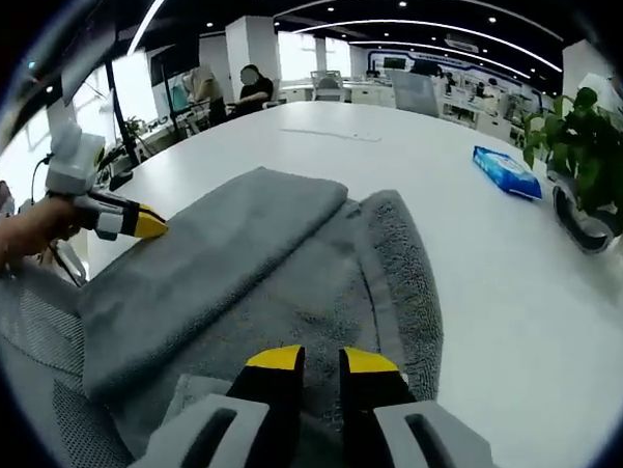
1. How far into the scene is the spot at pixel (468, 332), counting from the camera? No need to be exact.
I'd say 12 centimeters.
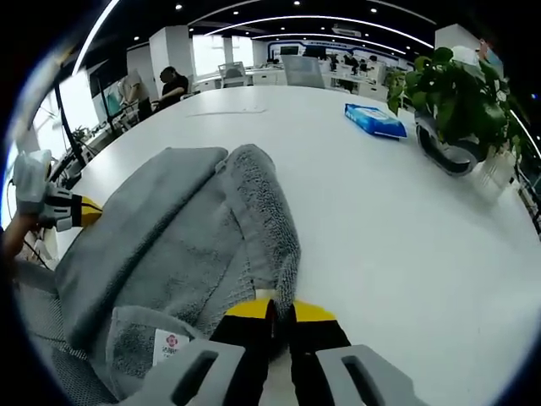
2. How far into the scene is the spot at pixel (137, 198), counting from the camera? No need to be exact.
I'd say 19 centimeters.
